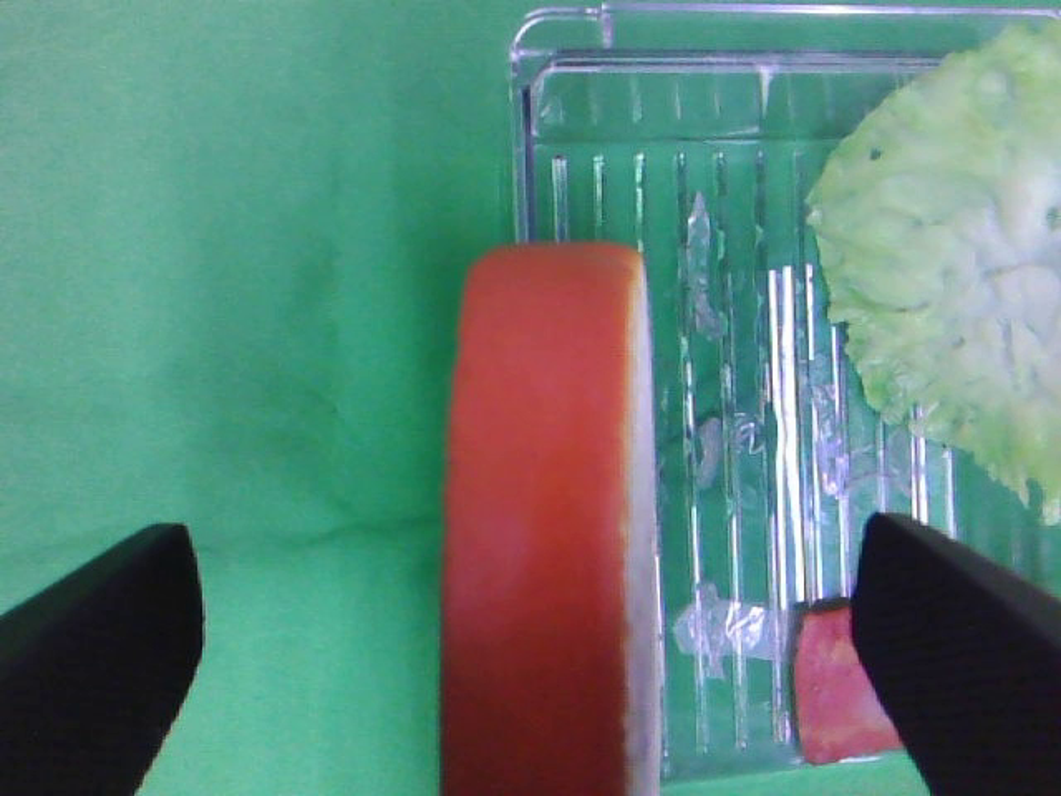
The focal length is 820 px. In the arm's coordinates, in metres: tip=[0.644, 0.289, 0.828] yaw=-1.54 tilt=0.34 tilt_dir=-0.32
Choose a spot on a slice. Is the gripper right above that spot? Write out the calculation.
Slice: at (551, 592)
Spot straight below the gripper: (527, 576)
Offset right in the image ≈ -0.002 m
Offset up in the image ≈ 0.008 m
Image right, in the arm's axes = (cos(yaw), sin(yaw)) = (cos(-1.54), sin(-1.54)) = (0.031, -1.000)
Image up, in the arm's axes = (-sin(yaw), cos(yaw)) = (1.000, 0.031)
Move = offset right × image right + offset up × image up = -0.002 × (0.031, -1.000) + 0.008 × (1.000, 0.031) = (0.008, 0.002) m
New position = tip + move = (0.644, 0.289) + (0.008, 0.002) = (0.652, 0.291) m
Length of the move = √(0.008² + 0.002²) = 0.008 m
Lined up (within 0.02 m)? 0.008 < 0.02, so yes
